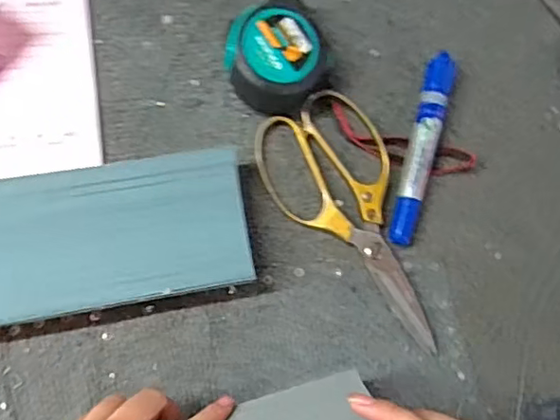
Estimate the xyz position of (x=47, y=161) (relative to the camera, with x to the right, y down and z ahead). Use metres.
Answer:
(-0.156, -0.029, 0.398)

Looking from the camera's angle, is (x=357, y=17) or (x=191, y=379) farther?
(x=357, y=17)

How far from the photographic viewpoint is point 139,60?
0.423 metres

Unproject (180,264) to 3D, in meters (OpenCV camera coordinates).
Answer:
(-0.062, 0.035, 0.361)

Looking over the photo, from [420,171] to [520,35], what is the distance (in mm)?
144

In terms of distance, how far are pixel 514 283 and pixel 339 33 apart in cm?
22.4

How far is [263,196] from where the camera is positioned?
41.7 cm

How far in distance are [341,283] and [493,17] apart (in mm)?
237

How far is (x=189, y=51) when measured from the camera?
1.414 feet

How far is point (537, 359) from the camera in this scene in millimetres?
436

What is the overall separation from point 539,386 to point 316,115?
0.864 feet

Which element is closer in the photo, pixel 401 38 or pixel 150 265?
pixel 150 265

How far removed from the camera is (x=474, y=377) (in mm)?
423

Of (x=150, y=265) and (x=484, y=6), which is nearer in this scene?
(x=150, y=265)

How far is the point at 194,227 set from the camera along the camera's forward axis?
0.368m

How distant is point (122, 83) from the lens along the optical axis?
41.8 centimetres

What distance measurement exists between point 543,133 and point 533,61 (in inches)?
2.22

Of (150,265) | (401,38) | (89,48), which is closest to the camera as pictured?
(150,265)

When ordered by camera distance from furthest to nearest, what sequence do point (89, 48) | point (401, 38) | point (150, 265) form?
point (401, 38), point (89, 48), point (150, 265)

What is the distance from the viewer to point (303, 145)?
1.397 feet

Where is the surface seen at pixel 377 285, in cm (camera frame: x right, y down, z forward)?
(6.9, 5.7, 41.8)

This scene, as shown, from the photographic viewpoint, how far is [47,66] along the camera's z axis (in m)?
0.408

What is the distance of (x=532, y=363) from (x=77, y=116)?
1.225ft
